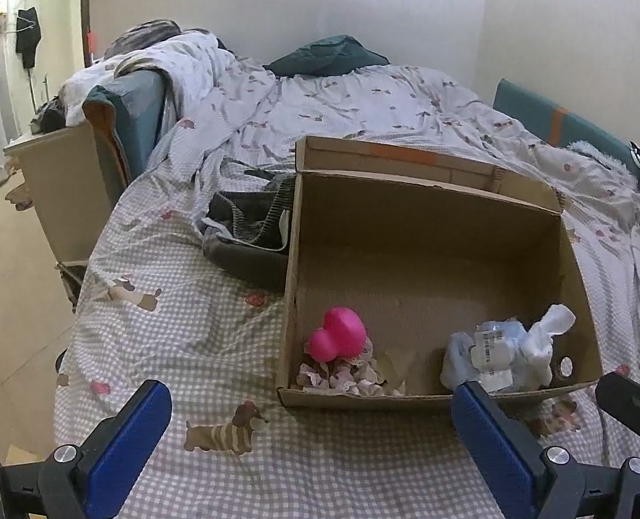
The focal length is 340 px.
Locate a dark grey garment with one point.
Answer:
(250, 235)

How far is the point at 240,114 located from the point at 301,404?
0.788m

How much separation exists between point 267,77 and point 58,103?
0.808 meters

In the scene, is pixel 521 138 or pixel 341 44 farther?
pixel 341 44

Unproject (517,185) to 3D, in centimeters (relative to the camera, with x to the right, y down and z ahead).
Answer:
(27.1, -10.6, 39.7)

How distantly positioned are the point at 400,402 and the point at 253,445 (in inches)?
4.69

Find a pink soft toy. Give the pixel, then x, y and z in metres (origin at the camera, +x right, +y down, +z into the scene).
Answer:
[336,334], at (0.013, 0.062, 0.274)

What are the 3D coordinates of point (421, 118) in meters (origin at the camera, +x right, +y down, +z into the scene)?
(0.365, -0.514, 1.105)

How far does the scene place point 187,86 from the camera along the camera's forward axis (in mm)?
675

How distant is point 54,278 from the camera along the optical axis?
3.352ft

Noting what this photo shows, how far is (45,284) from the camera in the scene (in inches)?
39.27

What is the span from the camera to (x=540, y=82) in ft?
3.931

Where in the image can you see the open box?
(425, 235)

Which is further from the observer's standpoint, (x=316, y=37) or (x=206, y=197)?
(x=316, y=37)

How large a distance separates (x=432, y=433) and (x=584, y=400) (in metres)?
0.206

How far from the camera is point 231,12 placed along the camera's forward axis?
1260mm

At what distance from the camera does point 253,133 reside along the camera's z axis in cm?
79.7

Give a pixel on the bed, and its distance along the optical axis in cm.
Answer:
(184, 338), 31.2 cm

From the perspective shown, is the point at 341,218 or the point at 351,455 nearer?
the point at 351,455

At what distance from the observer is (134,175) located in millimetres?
513

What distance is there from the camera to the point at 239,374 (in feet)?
0.930
